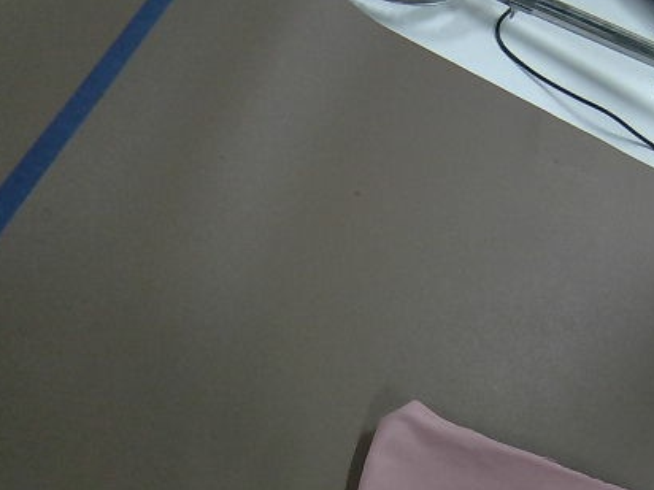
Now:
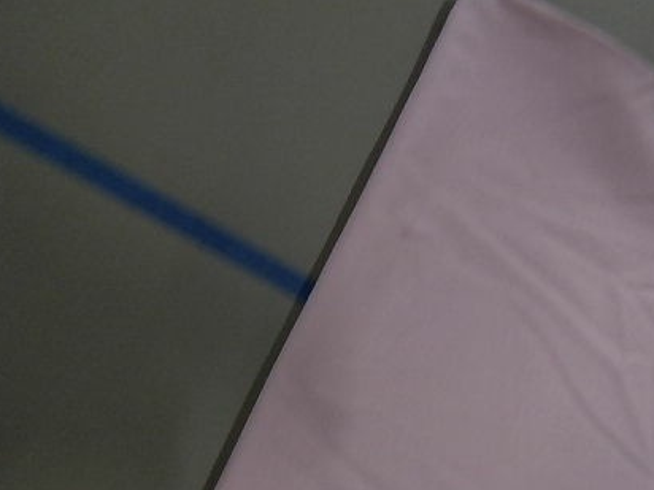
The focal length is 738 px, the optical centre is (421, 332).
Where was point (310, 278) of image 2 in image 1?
out of view
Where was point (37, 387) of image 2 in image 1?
out of view
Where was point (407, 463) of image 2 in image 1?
out of view
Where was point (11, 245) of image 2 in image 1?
out of view
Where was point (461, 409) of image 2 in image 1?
out of view
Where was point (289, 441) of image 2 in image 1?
out of view
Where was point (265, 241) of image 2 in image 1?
out of view
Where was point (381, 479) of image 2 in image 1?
out of view
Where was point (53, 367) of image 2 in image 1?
out of view
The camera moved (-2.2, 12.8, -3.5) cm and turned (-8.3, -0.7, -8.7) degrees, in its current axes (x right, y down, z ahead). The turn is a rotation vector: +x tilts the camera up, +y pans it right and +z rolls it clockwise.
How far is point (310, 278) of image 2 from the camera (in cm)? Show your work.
Same point in image 1: out of view, so can't triangulate
Depth by eye ≈ 27.7 cm
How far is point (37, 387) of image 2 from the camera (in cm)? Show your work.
Same point in image 1: out of view, so can't triangulate
Depth by eye ≈ 23.0 cm
